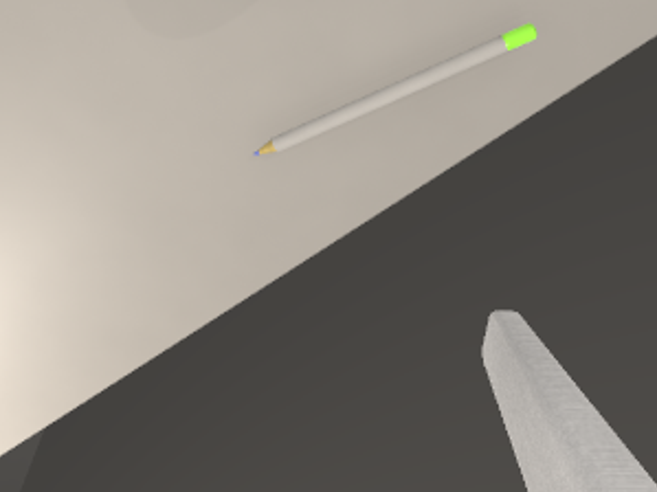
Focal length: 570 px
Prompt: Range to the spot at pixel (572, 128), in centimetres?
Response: around 78.6 cm

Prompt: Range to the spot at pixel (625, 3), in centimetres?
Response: around 23.6 cm

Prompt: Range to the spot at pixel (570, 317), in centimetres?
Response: around 61.9 cm

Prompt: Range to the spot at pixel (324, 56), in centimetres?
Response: around 23.7 cm

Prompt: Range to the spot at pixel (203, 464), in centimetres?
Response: around 82.7 cm

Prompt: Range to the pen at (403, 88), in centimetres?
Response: around 24.3 cm

